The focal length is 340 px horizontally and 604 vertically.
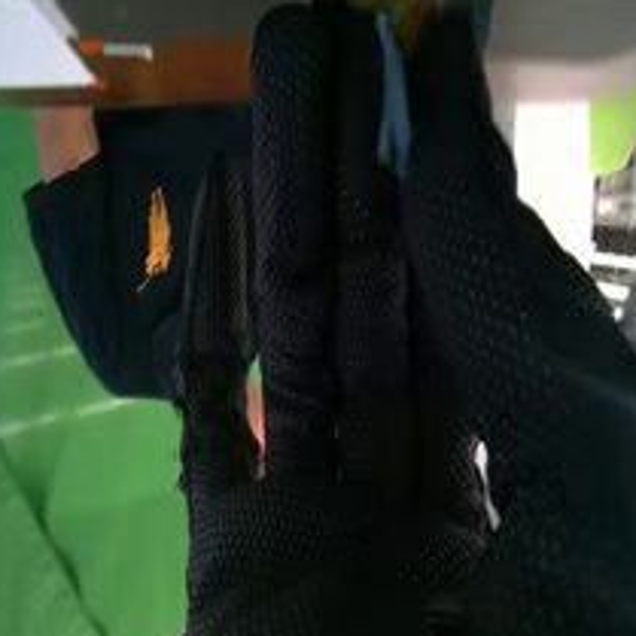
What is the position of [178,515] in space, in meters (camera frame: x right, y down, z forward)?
(-0.516, 0.411, 1.277)

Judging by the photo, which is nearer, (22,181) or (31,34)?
(31,34)

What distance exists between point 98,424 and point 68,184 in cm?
73.8

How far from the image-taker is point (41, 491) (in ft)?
3.57

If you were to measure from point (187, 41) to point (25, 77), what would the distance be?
0.11 metres

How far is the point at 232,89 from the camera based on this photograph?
29.1 cm

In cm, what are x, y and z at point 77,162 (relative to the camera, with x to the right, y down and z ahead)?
(-38.0, -13.8, 54.7)

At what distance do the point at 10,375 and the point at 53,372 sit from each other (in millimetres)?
98

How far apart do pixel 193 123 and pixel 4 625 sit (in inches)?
44.49

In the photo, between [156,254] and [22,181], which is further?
[22,181]

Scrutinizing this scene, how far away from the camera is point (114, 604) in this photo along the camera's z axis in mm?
1216

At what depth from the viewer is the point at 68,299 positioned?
578mm

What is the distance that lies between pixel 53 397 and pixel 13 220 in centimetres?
30.8

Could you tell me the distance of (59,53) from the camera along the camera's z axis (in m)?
0.19

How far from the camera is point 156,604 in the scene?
127.6 centimetres

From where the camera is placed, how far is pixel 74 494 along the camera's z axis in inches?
44.55

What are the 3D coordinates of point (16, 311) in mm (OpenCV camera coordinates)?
(-867, -10, 1001)

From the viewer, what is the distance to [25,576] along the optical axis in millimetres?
1095

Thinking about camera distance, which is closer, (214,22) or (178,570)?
(214,22)

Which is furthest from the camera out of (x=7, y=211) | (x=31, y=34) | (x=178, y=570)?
(x=178, y=570)

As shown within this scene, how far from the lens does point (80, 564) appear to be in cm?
115.9

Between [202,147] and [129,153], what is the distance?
12.5cm

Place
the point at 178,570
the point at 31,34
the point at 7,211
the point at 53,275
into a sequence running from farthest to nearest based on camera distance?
the point at 178,570 → the point at 7,211 → the point at 53,275 → the point at 31,34
